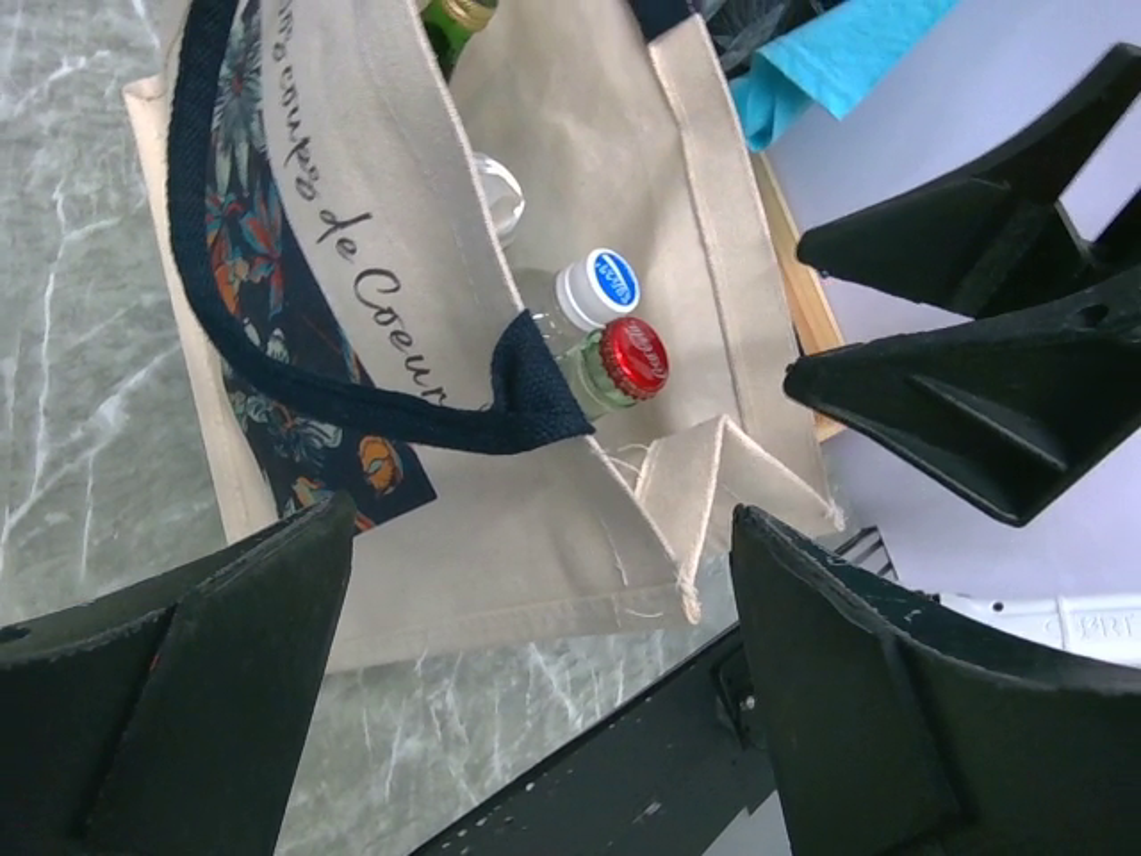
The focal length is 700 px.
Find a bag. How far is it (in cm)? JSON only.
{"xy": [517, 535], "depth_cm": 23.1}
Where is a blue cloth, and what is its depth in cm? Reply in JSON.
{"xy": [833, 57], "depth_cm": 46.7}
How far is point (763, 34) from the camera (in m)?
0.49
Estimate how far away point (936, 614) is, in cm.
8.7
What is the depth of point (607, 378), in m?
0.22
